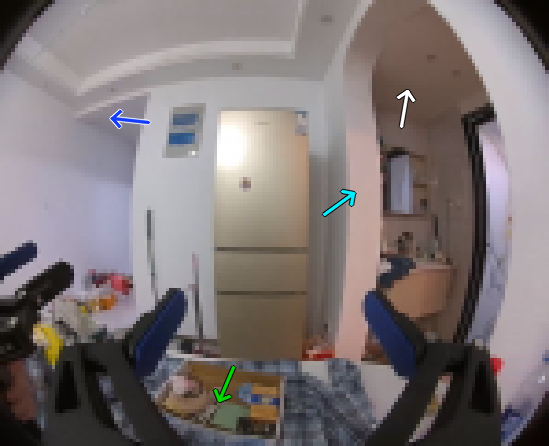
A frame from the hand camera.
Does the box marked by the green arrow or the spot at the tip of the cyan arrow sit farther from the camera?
The spot at the tip of the cyan arrow.
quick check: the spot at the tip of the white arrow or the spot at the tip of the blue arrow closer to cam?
The spot at the tip of the white arrow.
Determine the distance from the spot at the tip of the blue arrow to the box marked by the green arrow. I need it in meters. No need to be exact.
3.1 metres.
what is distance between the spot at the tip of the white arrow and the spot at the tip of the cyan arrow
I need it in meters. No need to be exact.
1.2 metres.
